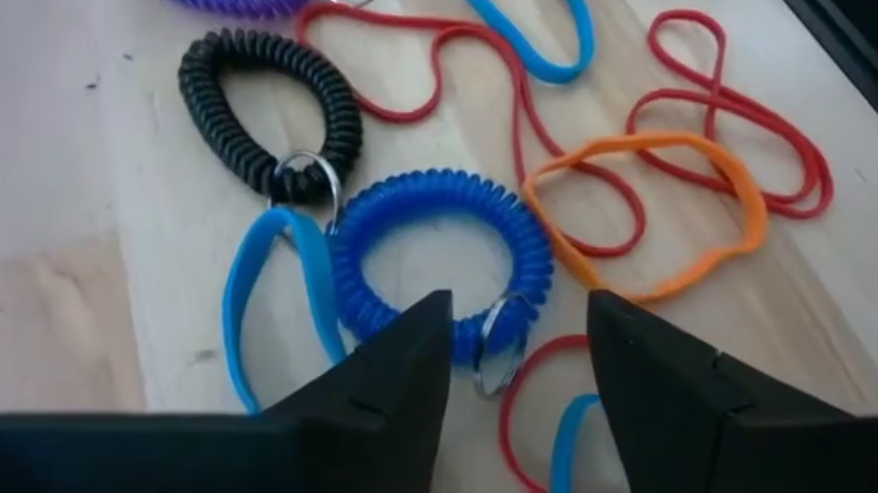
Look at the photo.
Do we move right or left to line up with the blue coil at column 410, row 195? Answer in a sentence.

Aligning the TCP with the blue coil at column 410, row 195 requires a shift to the left.

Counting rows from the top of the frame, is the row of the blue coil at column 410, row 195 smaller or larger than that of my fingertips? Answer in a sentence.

The row number is smaller for the blue coil at column 410, row 195.

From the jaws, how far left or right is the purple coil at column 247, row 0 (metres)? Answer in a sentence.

The left-right offset of the purple coil at column 247, row 0 with respect to the end effector is 0.077 metres left.

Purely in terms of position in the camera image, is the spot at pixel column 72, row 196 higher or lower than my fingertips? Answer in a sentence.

In the camera image, the spot at pixel column 72, row 196 appears higher than the fingertips.

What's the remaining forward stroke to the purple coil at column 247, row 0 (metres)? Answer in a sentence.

The approach-axis offset between the TCP and the purple coil at column 247, row 0 is 0.059 metres.

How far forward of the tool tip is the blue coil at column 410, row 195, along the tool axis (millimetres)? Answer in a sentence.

The axial distance from the jaws to the blue coil at column 410, row 195 is 23 millimetres.

